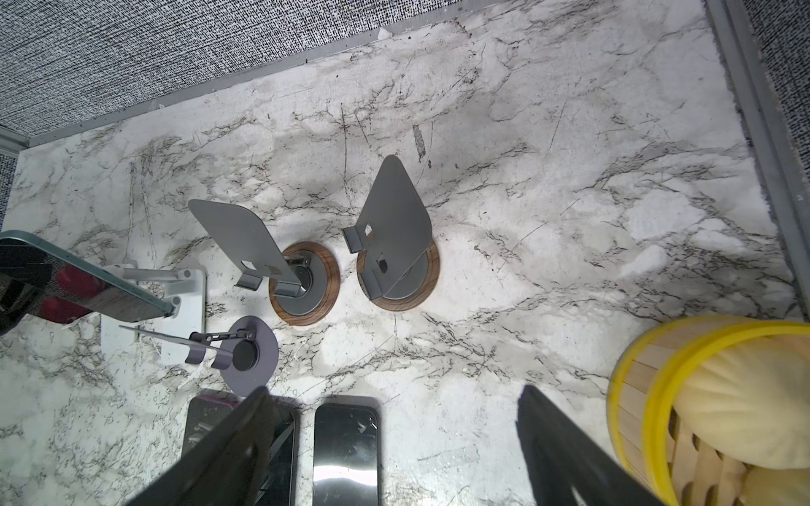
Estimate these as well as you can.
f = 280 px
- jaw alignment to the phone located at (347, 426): left by 50 mm and down by 198 mm
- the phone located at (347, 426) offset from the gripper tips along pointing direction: 121 mm
